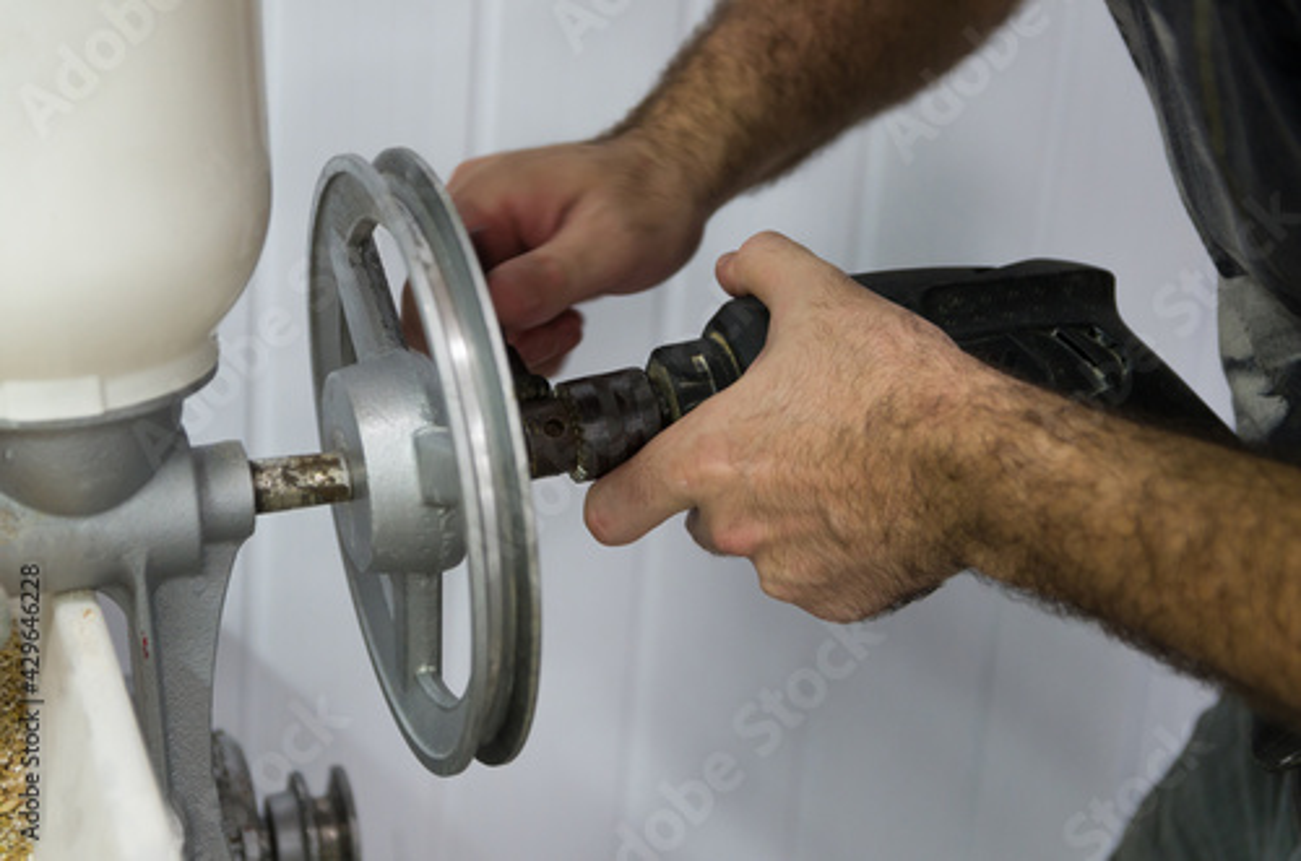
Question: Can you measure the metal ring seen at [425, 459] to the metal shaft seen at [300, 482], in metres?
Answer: about 0.065 m

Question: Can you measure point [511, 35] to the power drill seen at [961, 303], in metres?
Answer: about 0.405 m

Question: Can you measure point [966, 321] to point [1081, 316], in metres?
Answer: about 0.053 m

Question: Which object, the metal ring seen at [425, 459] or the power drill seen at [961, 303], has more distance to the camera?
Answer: the power drill

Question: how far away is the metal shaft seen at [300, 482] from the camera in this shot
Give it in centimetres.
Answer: about 85.7 cm

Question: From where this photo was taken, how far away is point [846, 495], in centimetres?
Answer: about 88.4 cm

